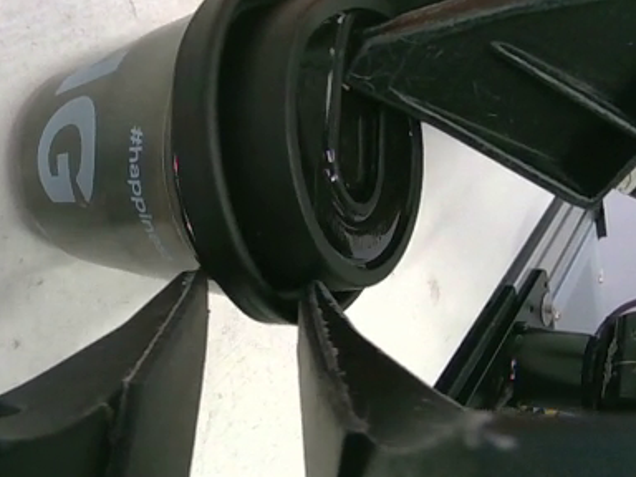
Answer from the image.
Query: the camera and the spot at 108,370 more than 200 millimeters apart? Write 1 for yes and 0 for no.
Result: 0
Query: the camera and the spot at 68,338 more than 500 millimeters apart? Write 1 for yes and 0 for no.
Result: 0
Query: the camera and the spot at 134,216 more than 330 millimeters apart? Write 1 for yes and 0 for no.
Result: 0
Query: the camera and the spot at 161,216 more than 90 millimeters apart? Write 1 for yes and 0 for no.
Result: 1
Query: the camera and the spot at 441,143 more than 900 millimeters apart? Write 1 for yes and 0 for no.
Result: 0
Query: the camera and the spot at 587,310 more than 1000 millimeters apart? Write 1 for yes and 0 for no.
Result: 0
